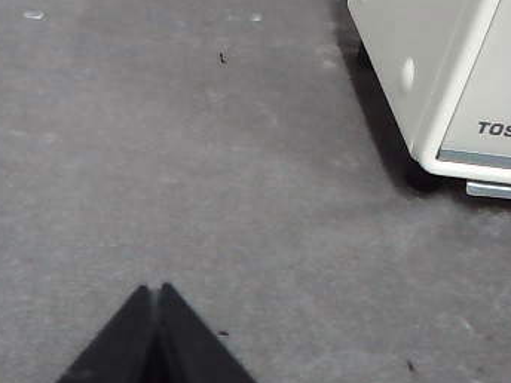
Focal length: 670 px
Q: lateral offset of the cream Toshiba oven from the end effector's fingertips.
Answer:
138mm to the right
How far does the cream Toshiba oven lie from the point of view of this shot?
Answer:
approx. 289mm
What is the up/down distance the TCP must travel in the tool frame to align with the cream Toshiba oven?
Answer:
25mm up
